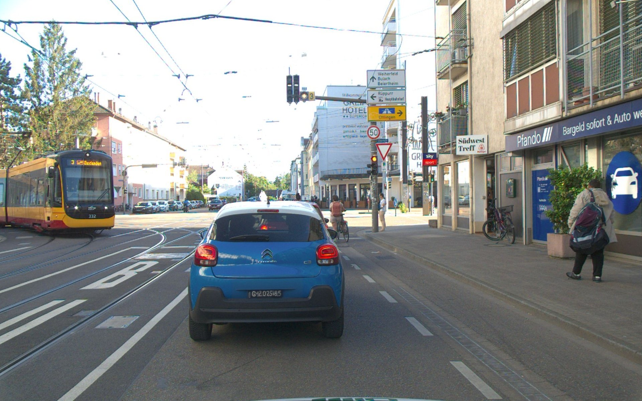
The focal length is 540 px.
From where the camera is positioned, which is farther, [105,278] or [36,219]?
[36,219]

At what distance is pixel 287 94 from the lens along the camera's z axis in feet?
75.2

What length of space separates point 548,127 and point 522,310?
6.66m

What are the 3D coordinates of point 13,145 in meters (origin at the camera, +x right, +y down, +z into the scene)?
(-38.05, -6.44, 67.34)

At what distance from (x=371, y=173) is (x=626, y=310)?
224ft

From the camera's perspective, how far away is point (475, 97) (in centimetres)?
1871

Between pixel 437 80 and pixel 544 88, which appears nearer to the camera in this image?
pixel 544 88

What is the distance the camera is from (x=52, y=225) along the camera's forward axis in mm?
22630

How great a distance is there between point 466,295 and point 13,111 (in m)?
62.9

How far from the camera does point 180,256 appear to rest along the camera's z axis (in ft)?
47.2

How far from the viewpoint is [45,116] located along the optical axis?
201ft

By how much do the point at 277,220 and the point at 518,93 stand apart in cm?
1026

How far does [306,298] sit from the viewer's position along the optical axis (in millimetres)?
5555

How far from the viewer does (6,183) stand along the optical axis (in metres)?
31.6

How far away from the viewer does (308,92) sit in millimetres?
22794

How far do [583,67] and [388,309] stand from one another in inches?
273

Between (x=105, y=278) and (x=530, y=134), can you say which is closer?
(x=105, y=278)

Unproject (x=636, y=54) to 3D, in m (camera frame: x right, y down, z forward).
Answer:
(5.49, -2.43, 9.35)

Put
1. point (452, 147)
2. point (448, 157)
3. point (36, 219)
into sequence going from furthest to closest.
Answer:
point (36, 219) → point (448, 157) → point (452, 147)

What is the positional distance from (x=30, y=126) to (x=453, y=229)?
5397 centimetres

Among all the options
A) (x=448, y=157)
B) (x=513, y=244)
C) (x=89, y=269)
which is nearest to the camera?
(x=89, y=269)

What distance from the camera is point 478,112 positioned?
18.4 m

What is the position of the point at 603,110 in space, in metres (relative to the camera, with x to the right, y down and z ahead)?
(5.49, -1.67, 10.43)
